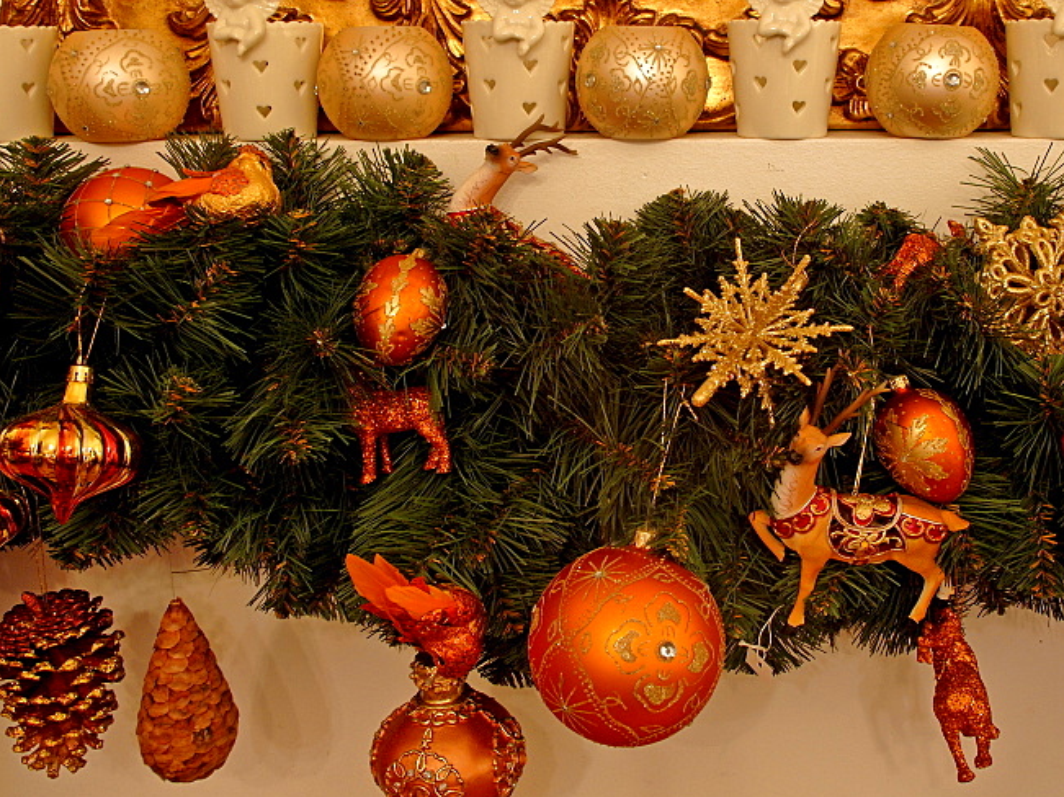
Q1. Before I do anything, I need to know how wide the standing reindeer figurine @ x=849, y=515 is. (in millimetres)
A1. 101

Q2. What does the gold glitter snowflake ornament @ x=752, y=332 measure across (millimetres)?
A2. 90

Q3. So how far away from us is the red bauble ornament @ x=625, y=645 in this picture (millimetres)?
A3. 657

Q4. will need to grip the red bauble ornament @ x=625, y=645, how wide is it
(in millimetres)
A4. 97

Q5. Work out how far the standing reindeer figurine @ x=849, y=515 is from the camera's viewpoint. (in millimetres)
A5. 709

